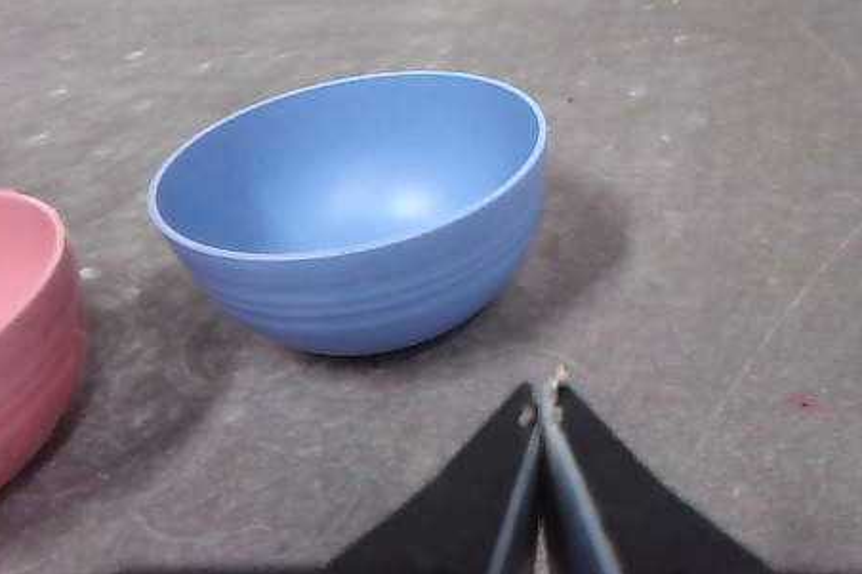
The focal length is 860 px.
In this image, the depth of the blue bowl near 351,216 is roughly 38.7 cm.
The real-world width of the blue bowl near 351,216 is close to 12.5 cm.
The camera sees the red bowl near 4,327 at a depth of 25.3 cm.
